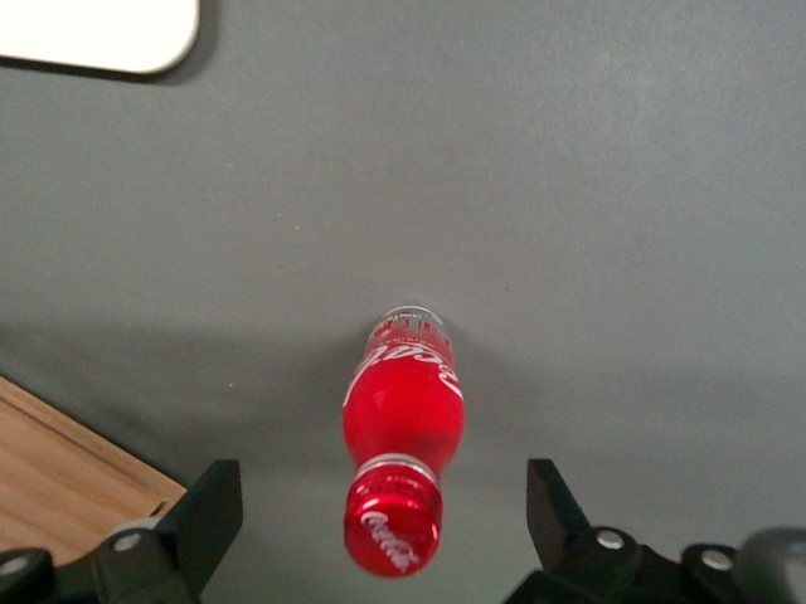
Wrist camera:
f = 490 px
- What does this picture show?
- It shows a red Coca-Cola bottle on a grey surface between the black fingers of a gripper.
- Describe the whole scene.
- A red Coca-Cola bottle stands on a plain grey surface, seen from above between two black gripper fingers. Part of a wooden object is visible at the lower left, and a white object with a rounded corner is at the upper left. Soft shadows fall across the surface around the bottle.
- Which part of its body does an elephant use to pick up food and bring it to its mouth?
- An elephant uses its trunk.
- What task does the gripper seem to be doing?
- Reaching to pick something up
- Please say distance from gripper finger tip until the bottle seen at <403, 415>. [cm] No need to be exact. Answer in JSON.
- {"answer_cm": 2}
